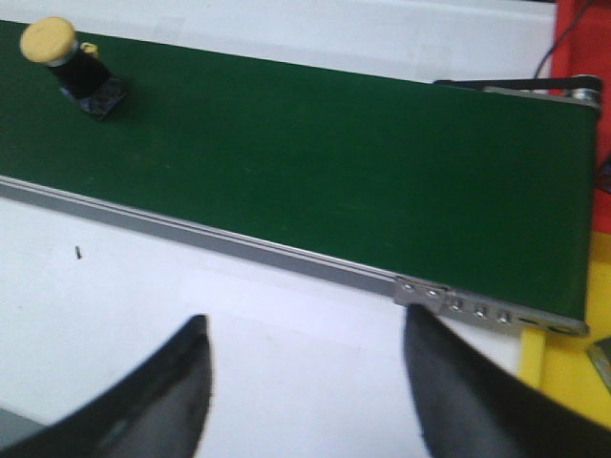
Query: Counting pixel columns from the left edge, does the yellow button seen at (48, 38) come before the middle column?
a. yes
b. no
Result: a. yes
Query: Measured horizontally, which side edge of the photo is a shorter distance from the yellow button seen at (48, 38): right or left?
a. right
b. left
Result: b. left
